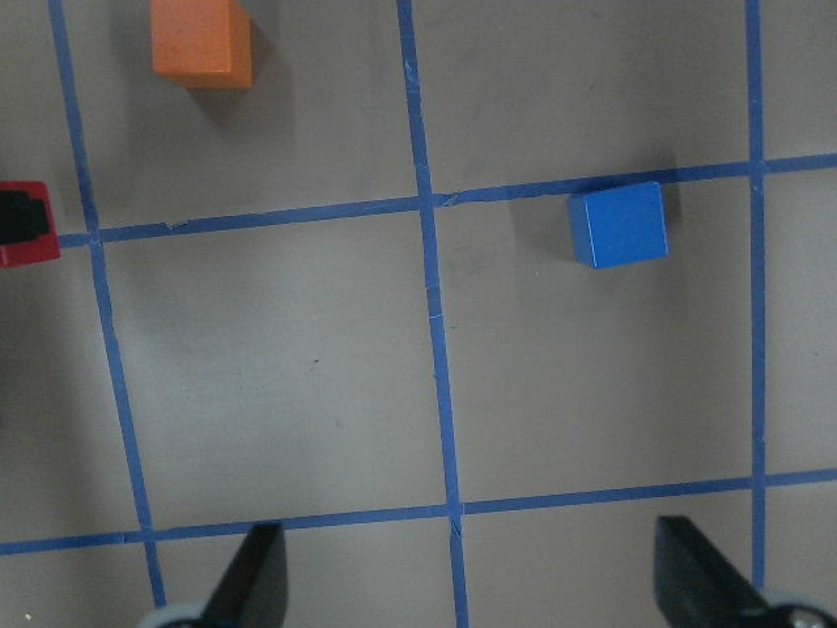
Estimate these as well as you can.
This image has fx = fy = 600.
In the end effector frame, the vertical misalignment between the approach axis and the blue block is 95 millimeters up.
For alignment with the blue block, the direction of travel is right.
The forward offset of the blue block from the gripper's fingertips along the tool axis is 239 millimeters.
